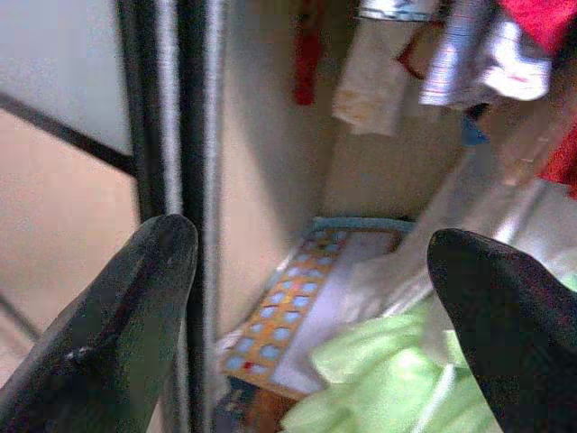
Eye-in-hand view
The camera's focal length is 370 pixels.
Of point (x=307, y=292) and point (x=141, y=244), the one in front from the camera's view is point (x=141, y=244).
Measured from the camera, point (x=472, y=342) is 82 mm away.
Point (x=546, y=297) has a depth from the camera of 63 mm.
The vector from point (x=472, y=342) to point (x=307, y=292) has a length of 639 mm.
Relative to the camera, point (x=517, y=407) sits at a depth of 68 mm.
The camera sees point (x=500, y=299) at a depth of 69 mm.
